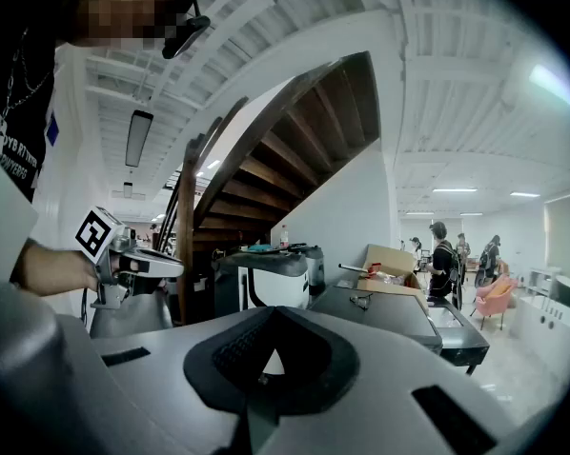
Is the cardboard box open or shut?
Open

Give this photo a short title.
Gripper view of a bright workspace

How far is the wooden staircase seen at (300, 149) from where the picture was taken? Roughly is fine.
5 feet.

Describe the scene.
A wide-angle view shows a bright white room with a dark wooden staircase, grey surfaces and a cardboard box. A person stands close by on the left next to a device with a black-and-white square marker. Several other people stand in the background on the right, near a pink chair.

